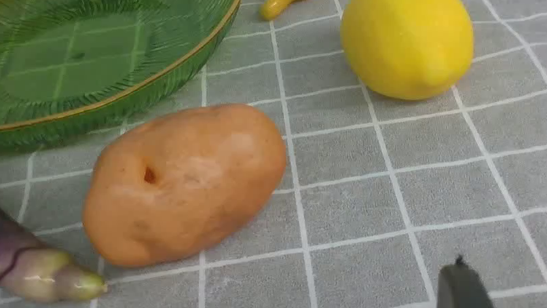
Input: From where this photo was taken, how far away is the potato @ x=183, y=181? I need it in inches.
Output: 9.8 inches.
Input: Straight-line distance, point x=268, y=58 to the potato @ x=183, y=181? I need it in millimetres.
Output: 171 millimetres.
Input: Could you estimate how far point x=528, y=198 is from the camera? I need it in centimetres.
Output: 27.8 centimetres.
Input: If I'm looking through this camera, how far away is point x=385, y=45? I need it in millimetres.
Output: 309 millimetres.
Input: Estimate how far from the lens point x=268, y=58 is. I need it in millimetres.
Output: 399 millimetres.
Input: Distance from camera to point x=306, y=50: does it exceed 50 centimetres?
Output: No.
